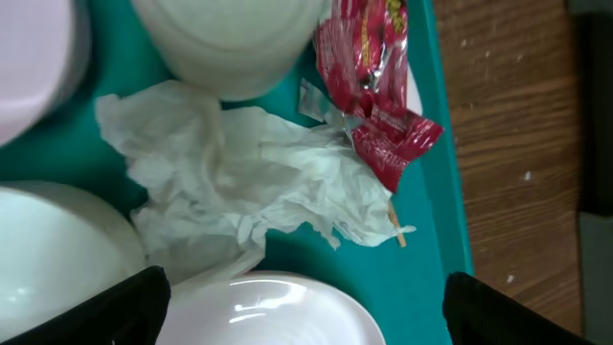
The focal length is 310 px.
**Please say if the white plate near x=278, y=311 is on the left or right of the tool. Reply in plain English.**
For the white plate near x=278, y=311, it's left.

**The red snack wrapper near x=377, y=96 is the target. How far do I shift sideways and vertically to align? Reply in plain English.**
You'd go 3.7 cm right and 3.7 cm up.

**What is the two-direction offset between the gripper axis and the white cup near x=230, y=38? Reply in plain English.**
Go 2.2 cm left and 6.8 cm up.

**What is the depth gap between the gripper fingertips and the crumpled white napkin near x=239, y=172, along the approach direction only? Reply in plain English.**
4.7 cm along the approach axis.

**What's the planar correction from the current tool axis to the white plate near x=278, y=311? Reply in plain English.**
You'd move 1.9 cm left and 10.3 cm down.

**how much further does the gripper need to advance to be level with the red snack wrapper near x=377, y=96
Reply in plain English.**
Roughly 9.2 cm ahead of the tips.

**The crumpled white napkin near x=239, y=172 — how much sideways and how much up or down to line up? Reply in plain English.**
Just 2.8 cm left and 1.5 cm up.

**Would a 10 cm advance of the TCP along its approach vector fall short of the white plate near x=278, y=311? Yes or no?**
no

